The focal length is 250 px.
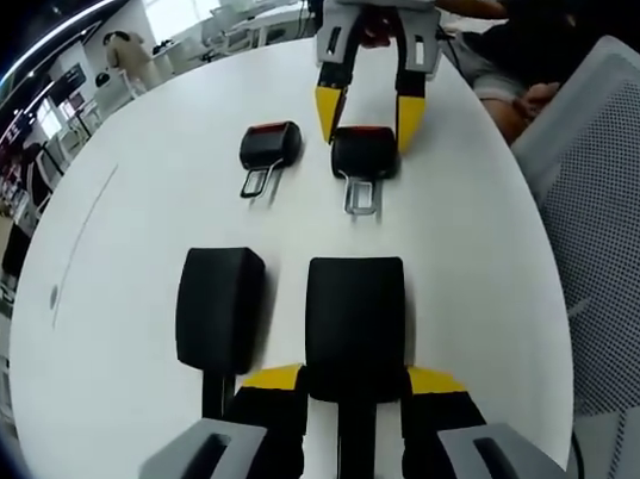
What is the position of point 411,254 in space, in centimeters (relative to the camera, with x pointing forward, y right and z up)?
(15.9, 6.1, -1.0)

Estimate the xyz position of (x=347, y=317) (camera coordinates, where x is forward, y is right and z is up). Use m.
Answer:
(0.115, 0.013, -0.037)

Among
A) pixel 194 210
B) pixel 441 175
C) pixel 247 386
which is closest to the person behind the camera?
pixel 247 386

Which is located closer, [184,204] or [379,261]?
[379,261]

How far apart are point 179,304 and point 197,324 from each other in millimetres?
20

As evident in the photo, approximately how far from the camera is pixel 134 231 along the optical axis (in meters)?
0.223

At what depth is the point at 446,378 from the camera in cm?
8.1

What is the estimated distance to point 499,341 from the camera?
0.118 m

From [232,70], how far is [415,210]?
486 millimetres

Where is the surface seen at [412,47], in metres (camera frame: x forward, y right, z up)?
(0.151, 0.069, 0.158)

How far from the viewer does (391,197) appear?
7.28 inches

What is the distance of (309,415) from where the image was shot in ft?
0.393

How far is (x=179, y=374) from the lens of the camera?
0.143 m

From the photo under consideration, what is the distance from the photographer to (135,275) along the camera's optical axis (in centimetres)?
19.3

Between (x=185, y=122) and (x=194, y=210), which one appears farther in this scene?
(x=185, y=122)

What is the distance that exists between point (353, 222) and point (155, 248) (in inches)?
7.23

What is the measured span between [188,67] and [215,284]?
3.923m

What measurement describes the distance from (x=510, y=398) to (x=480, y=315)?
62 millimetres

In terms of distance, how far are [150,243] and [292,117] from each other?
203 millimetres

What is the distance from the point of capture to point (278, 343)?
145 millimetres

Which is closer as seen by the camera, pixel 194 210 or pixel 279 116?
pixel 194 210

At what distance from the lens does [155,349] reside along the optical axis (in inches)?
6.07

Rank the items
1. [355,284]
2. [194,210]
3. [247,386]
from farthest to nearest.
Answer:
[194,210]
[355,284]
[247,386]
